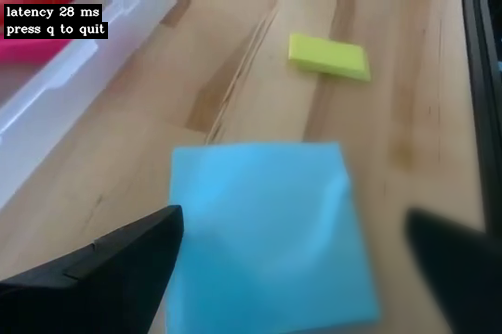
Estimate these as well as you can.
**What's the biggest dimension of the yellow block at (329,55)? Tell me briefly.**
Maybe 0.048 meters.

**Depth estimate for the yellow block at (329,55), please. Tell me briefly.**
Roughly 0.175 meters.

